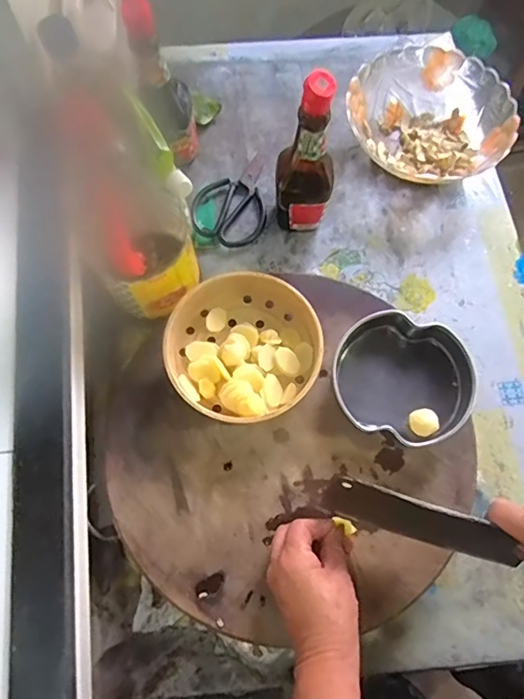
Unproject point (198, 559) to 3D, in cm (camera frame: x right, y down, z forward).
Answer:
(-6.1, 20.2, 49.3)

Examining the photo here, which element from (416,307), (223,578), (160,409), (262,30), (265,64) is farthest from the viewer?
(262,30)

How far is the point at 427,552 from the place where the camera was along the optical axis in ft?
1.62

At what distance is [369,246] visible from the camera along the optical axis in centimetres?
67.0

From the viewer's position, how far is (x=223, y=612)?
476 millimetres

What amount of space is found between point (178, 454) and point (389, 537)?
0.22m

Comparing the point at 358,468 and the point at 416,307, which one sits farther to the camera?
the point at 416,307

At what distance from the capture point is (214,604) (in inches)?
18.93

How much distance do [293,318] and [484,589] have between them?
34.7 centimetres

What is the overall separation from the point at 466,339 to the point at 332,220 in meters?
0.23

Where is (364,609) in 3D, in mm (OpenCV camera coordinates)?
(96, 242, 477)

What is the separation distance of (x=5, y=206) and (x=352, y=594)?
471 mm

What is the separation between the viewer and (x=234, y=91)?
0.76 meters

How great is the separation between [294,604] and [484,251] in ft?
1.66

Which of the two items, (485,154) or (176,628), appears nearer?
(176,628)

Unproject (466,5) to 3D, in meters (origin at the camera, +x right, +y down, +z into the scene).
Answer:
(0.526, -0.885, 1.318)

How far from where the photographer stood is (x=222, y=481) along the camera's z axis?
516 millimetres

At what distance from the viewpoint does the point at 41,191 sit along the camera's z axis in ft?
1.60

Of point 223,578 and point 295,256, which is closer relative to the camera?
point 223,578

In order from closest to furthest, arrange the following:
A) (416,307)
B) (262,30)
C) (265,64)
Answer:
(416,307) < (265,64) < (262,30)

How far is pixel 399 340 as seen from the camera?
0.58m

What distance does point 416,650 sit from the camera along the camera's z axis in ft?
1.68

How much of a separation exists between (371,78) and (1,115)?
18.81 inches
